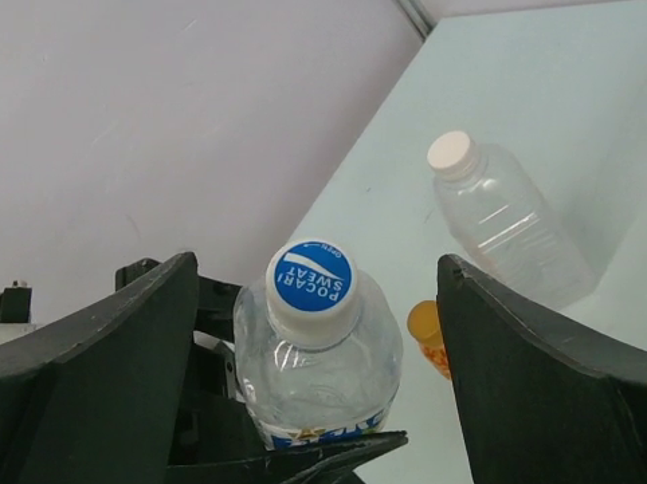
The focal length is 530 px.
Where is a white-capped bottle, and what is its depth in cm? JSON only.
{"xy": [509, 224], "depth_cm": 43.6}
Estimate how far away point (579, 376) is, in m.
0.07
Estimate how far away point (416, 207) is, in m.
0.74
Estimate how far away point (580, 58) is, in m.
0.70
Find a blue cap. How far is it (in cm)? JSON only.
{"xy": [312, 275], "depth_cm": 18.0}
